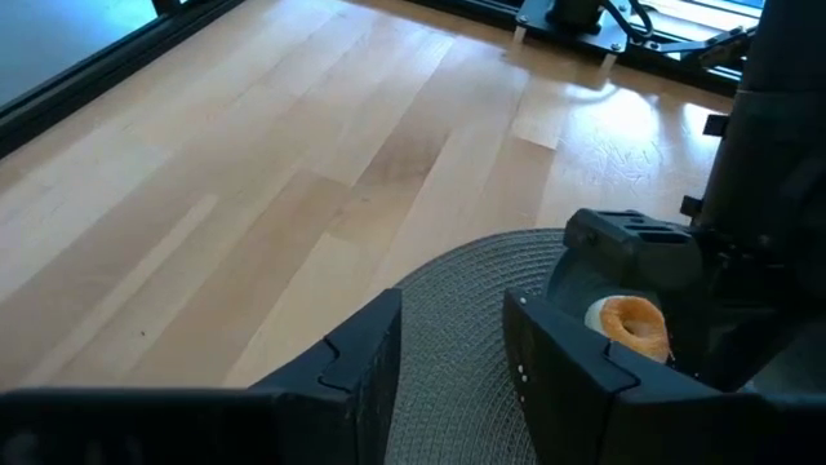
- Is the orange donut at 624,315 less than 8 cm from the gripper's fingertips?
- No.
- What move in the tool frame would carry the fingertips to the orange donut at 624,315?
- Right: 11.4 cm, down: 7.4 cm, forward: 12.2 cm.
